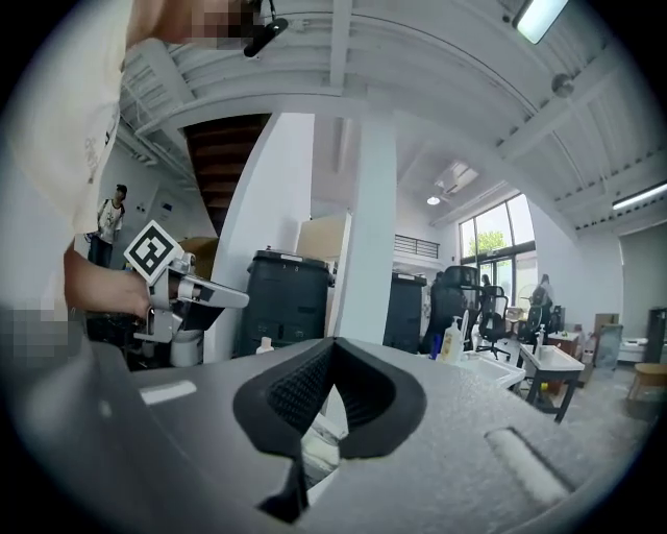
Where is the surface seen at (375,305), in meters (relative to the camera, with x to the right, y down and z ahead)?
(0.193, 0.185, 0.688)

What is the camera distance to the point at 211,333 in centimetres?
83.0

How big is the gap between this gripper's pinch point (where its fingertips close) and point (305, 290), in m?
0.880

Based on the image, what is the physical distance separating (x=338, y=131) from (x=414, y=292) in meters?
5.190

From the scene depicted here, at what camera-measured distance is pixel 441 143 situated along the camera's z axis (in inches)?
130.69

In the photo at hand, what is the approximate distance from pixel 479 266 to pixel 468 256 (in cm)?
72.0

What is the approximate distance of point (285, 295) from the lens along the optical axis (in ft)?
3.053

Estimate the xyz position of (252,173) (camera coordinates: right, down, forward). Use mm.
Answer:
(-587, -662, 991)

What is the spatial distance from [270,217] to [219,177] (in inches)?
53.71

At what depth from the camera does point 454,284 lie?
3.375 ft

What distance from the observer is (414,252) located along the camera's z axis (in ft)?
20.563

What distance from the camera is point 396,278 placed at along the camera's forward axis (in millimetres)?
992

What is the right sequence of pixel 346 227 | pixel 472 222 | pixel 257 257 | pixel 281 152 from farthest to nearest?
1. pixel 472 222
2. pixel 346 227
3. pixel 281 152
4. pixel 257 257

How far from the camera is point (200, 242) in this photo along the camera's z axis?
80.8cm

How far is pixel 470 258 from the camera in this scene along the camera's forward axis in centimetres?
505.9

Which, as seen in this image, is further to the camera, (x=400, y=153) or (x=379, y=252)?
(x=400, y=153)

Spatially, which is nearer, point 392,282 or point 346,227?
point 392,282

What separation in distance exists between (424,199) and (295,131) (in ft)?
21.191

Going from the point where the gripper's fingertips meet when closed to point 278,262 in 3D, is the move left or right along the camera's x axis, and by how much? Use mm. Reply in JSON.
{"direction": "left", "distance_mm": 325}

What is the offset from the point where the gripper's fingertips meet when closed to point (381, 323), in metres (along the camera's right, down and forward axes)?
(0.230, 0.219, 0.572)

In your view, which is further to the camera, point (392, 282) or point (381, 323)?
point (392, 282)

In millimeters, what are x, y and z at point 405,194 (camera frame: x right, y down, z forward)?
(3138, -3004, 6134)

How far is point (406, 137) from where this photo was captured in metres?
3.547

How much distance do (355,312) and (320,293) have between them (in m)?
0.372

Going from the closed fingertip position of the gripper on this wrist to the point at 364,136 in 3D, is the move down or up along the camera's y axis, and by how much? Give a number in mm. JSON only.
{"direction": "up", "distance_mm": 856}

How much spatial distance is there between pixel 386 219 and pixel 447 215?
684.5cm

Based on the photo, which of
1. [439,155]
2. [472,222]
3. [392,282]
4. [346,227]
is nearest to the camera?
[392,282]
